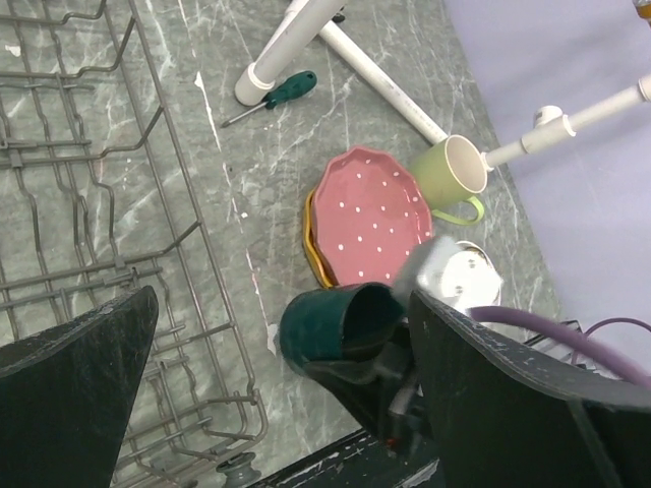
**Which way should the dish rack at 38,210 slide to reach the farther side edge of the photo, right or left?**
right

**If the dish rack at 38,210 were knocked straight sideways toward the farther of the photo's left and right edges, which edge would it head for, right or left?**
right

